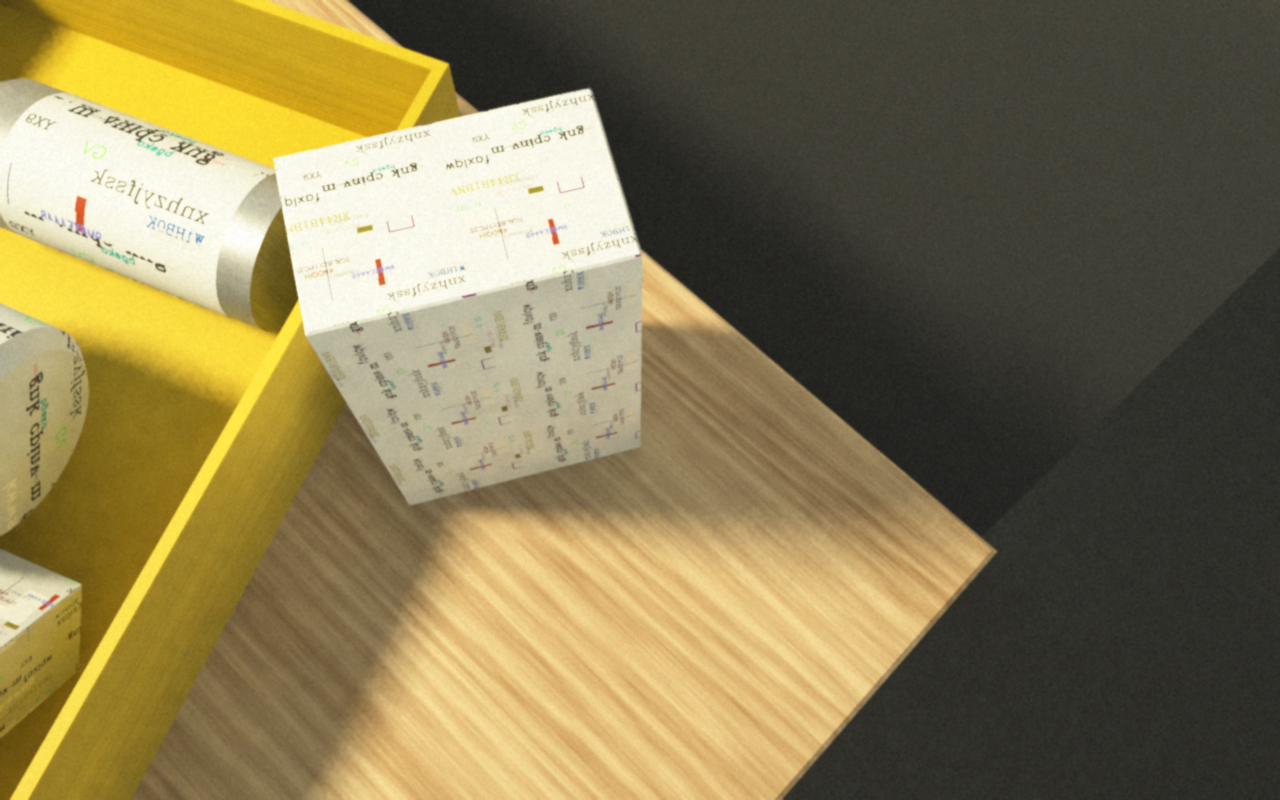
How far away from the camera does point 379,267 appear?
33.6cm

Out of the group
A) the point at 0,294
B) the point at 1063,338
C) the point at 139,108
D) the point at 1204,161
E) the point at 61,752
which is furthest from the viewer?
the point at 1063,338

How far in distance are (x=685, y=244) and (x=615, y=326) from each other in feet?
2.568

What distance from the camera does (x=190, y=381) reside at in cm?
49.7

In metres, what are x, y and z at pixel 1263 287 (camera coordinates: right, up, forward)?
(0.690, 0.124, 1.311)

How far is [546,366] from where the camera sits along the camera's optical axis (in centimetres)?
39.0

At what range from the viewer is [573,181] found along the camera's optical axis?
13.64 inches

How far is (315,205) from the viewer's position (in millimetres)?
343

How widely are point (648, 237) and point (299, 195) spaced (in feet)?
2.857

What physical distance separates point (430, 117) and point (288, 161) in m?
0.132

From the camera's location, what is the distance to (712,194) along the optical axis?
1029mm

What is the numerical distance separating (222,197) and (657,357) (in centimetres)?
18.5

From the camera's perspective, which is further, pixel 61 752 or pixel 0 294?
pixel 0 294

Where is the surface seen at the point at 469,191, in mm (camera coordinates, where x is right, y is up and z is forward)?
(-50, 61, 345)

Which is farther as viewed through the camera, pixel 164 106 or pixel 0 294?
pixel 164 106

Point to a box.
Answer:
(474, 292)

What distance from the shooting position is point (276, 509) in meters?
0.468

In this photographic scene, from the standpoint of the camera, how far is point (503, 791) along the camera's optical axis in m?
0.440
